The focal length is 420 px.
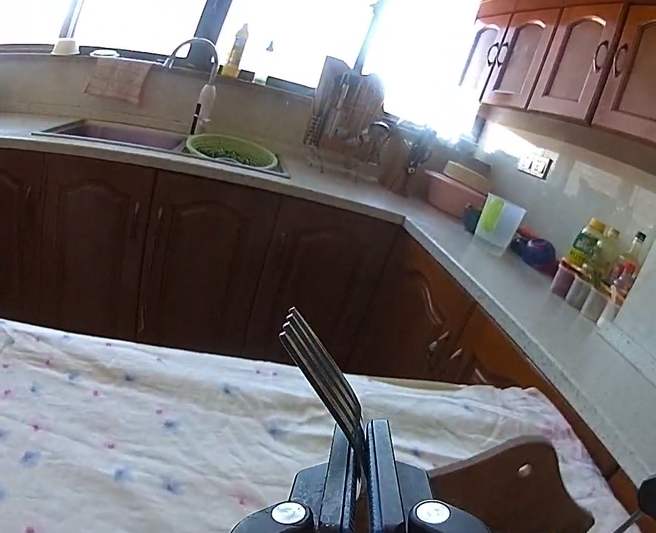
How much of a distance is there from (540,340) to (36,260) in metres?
1.314

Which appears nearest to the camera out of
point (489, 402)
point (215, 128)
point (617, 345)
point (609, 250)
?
point (489, 402)

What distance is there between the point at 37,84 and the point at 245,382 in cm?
167.5

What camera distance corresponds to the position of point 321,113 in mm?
1402

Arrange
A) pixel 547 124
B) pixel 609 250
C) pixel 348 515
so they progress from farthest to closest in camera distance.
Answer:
pixel 547 124, pixel 609 250, pixel 348 515

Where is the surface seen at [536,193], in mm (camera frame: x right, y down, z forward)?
(781, -300, 1438)

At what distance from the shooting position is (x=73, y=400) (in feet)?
0.985

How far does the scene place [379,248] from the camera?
4.048ft

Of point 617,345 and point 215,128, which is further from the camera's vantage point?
point 215,128

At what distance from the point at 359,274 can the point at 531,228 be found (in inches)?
27.36

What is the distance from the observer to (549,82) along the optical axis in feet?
3.497

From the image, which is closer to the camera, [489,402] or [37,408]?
[37,408]

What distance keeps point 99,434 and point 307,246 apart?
94.6 cm

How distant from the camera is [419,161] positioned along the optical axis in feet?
5.021

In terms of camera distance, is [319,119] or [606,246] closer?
[606,246]

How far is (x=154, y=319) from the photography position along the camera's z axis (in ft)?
3.939

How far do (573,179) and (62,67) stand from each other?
77.65 inches

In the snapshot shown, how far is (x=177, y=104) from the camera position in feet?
4.705

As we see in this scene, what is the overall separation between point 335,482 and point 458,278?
83.3cm

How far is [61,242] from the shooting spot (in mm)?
1042

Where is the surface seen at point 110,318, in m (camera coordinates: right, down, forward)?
(-0.678, 0.140, 1.166)

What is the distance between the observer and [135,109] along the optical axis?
4.603 ft

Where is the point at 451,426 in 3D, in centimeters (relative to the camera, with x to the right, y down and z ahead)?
(13.6, 17.4, 42.0)
